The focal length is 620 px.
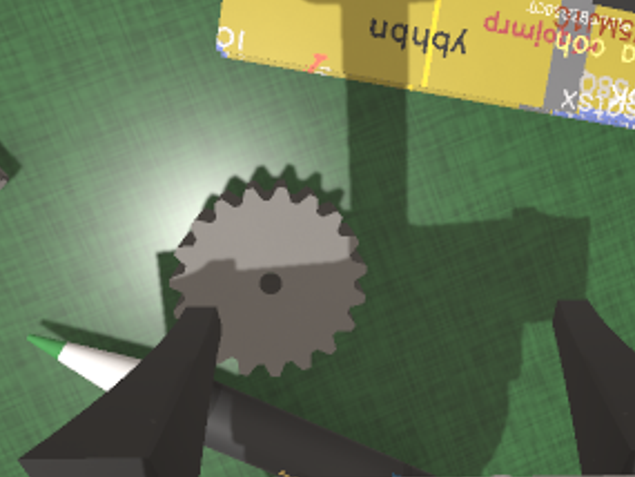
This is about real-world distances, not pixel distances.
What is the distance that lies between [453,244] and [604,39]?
0.08m

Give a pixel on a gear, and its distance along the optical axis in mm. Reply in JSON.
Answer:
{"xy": [284, 248], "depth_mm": 170}

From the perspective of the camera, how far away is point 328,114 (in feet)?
0.61

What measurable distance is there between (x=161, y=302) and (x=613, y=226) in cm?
14.7

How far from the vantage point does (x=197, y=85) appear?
182 mm

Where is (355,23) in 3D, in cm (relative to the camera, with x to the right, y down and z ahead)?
(1.0, -5.8, 16.3)

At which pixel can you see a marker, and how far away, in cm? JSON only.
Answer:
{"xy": [252, 426], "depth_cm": 18.6}

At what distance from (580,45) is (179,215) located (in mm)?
127

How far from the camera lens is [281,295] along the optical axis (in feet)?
0.57

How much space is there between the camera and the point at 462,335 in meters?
0.20

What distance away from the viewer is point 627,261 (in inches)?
7.94

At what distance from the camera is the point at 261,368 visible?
7.86 inches

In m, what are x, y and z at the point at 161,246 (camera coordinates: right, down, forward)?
(-0.046, 0.002, 0.190)

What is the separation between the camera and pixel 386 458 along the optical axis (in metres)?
0.20

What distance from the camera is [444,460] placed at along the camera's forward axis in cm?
21.0
